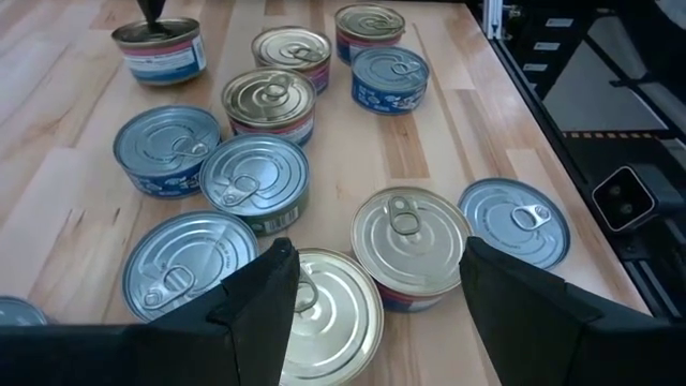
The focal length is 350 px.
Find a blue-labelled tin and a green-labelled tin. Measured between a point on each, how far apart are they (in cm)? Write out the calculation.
Blue-labelled tin: at (165, 140), depth ~ 29.3 cm
Green-labelled tin: at (255, 169), depth ~ 28.0 cm
Offset across the image ~ 8.4 cm
Depth offset = 29.3 - 28.0 = 1.3 cm
Total distance = sqrt(offset across the image**2 + depth offset**2) = sqrt(8.4**2 + 1.3**2) = 8.5 cm
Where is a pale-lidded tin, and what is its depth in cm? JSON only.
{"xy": [198, 247], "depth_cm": 23.6}
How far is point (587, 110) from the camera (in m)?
1.863
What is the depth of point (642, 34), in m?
2.294
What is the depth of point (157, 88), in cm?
38.2
